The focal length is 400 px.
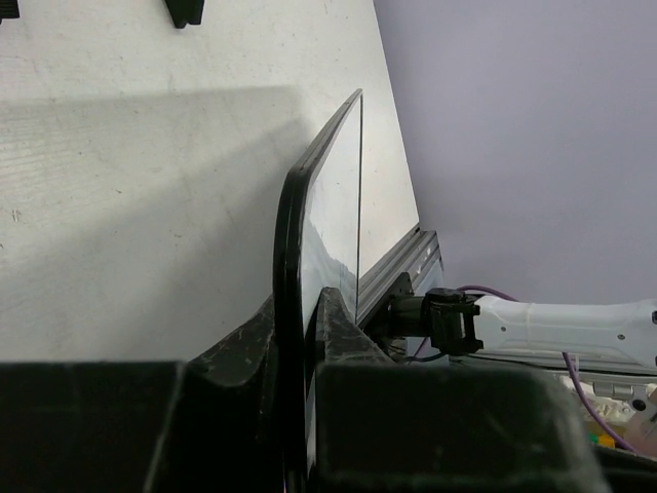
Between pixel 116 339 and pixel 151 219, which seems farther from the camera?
pixel 151 219

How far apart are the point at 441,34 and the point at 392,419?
31.60 inches

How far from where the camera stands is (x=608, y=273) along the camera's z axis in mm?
708

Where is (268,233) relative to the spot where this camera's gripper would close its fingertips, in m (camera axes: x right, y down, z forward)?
(-0.049, -0.034, 0.270)

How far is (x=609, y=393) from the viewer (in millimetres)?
734

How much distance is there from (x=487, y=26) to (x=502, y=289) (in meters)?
0.48

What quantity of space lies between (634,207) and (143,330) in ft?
2.46

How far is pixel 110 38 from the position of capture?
0.944ft

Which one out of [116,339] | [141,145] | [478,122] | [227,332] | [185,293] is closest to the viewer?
[116,339]

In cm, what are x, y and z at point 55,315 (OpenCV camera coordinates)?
(-16.4, 4.1, 24.7)

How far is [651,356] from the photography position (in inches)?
15.98

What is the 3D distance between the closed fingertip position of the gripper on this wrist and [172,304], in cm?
20.4

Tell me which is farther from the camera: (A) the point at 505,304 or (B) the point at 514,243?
(B) the point at 514,243

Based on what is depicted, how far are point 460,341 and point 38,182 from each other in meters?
0.49

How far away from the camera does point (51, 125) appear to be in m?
0.25

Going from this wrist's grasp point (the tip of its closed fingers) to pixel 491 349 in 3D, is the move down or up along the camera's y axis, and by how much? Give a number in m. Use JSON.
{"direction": "down", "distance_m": 0.111}

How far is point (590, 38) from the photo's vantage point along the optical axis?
1.983ft

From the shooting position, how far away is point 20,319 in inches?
9.11

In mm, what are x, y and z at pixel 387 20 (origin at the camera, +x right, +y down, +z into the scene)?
(122, -422, 734)

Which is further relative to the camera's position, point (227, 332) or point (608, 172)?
point (608, 172)

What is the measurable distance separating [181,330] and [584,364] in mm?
748

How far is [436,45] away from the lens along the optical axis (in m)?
0.71

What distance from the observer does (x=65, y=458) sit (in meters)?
0.03

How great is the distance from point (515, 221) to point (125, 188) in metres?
0.69

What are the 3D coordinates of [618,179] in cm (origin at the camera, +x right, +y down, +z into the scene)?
(48.5, -11.6, 65.0)

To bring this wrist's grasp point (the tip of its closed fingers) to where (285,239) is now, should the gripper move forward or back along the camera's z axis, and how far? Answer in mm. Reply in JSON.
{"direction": "back", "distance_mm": 46}

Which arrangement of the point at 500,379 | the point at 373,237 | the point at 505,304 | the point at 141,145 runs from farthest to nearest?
1. the point at 373,237
2. the point at 505,304
3. the point at 141,145
4. the point at 500,379
